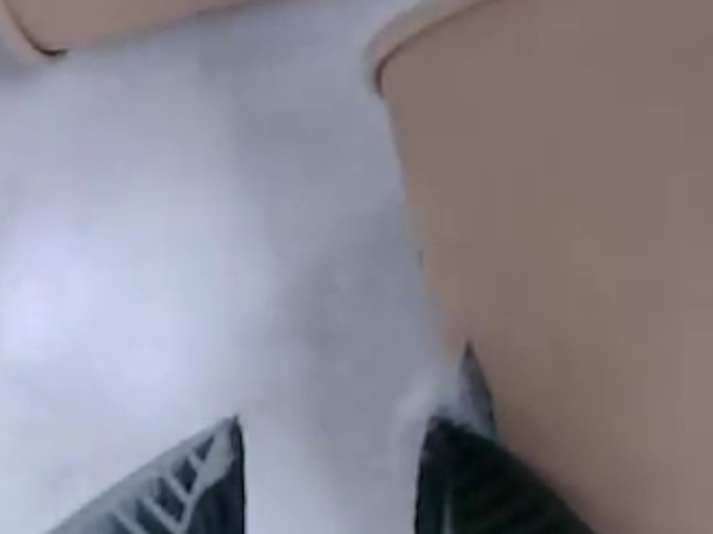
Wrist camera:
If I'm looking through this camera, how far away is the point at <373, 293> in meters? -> 0.161 metres
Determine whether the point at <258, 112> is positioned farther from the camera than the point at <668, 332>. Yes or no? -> Yes
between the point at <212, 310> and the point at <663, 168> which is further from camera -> The point at <212, 310>
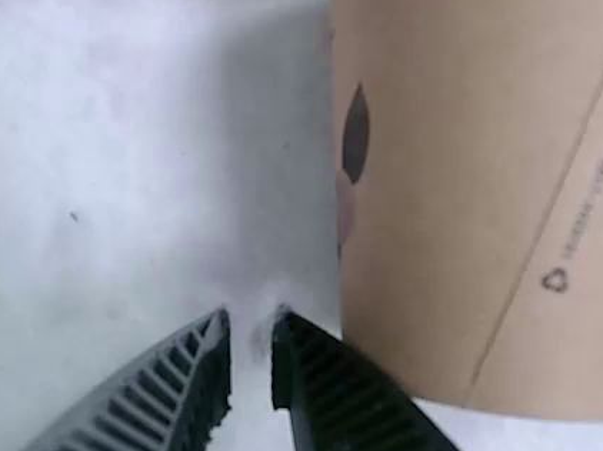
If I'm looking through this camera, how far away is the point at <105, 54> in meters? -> 0.133 metres
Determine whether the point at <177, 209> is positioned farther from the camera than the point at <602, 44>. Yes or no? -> Yes
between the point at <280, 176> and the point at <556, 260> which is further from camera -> The point at <280, 176>
